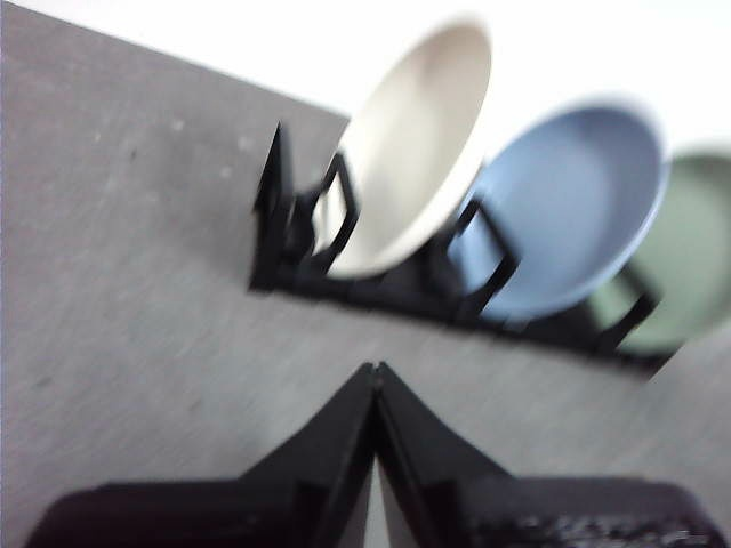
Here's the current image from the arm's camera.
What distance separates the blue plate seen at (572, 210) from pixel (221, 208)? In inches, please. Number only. 11.8
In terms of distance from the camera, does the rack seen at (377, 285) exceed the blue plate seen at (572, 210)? Nope.
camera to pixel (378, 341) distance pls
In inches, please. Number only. 14.9
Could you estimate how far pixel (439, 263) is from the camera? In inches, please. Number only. 18.3
